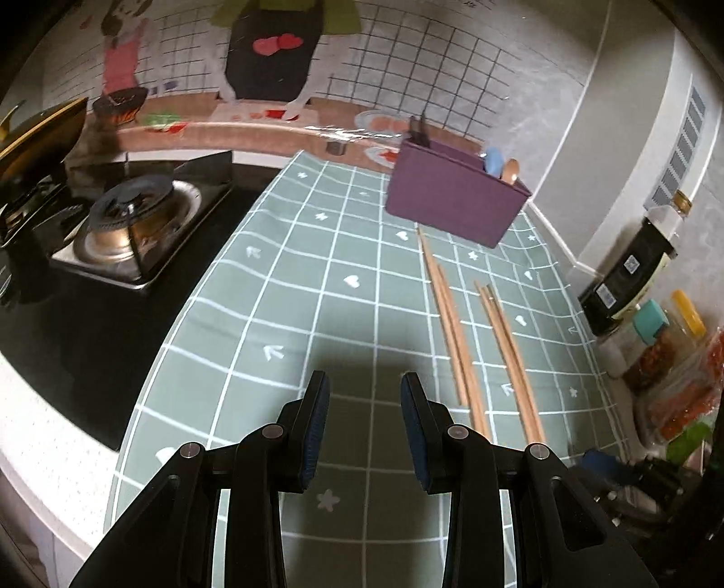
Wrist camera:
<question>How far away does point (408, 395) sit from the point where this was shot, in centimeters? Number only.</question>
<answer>10.1</answer>
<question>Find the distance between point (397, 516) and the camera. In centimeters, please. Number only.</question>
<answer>13.3</answer>
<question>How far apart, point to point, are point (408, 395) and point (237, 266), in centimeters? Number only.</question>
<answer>19.2</answer>
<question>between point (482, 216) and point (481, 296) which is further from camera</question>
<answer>point (482, 216)</answer>
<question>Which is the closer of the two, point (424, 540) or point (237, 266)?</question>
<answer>point (424, 540)</answer>
